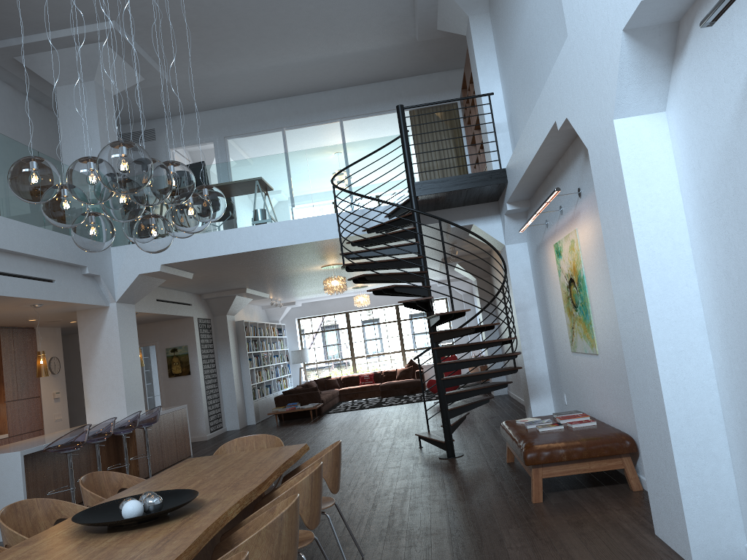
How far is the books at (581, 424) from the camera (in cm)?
590.1
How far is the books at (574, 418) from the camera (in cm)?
623.1
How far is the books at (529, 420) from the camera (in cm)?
653.3
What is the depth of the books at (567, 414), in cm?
654.6
